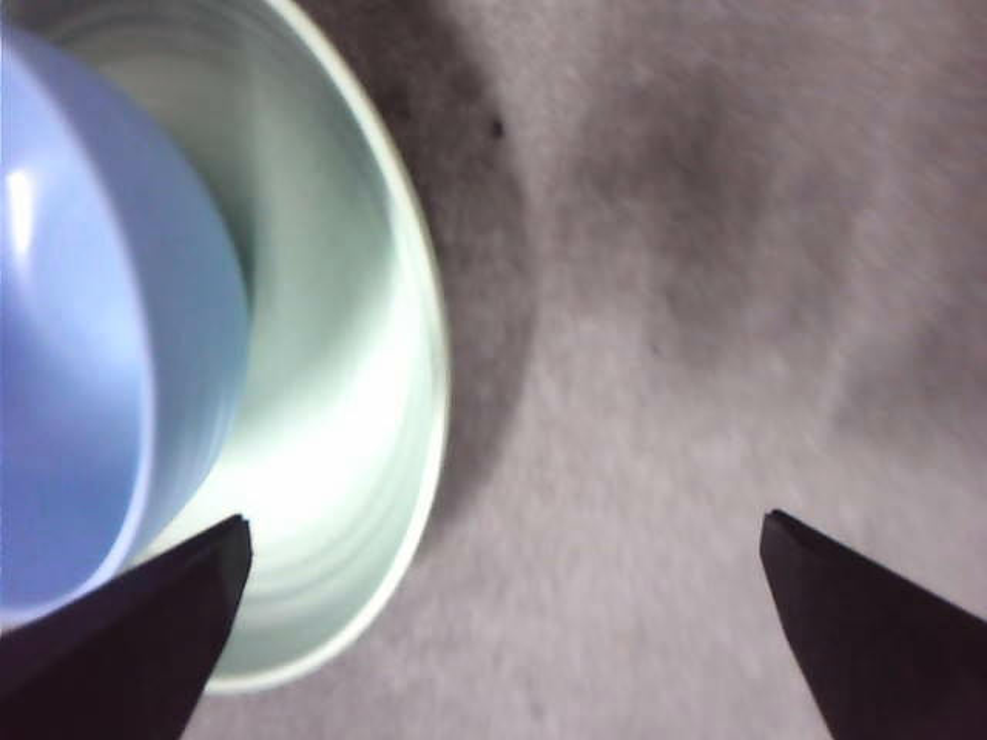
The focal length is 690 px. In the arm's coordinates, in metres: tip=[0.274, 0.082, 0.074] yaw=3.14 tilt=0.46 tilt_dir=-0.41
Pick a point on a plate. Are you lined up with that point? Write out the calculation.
Plate: pixel (370, 418)
Spot straight below the gripper: (593, 455)
Gap right in the image ≈ -0.060 m
Gap up in the image ≈ 0.003 m
Image right, in the arm's axes = (cos(yaw), sin(yaw)) = (cos(3.14), sin(3.14)) = (-1.000, 0.002)
Image up, in the arm's axes = (-sin(yaw), cos(yaw)) = (-0.002, -1.000)
Move = gap right × image right + gap up × image up = -0.060 × (-1.000, 0.002) + 0.003 × (-0.002, -1.000) = (0.060, -0.003) m
New position = tip + move = (0.274, 0.082) + (0.060, -0.003) = (0.334, 0.079) m
Length of the move = √(0.060² + (-0.003)²) = 0.060 m
Lined up (within 0.02 m)? 0.060 ≥ 0.02, so no
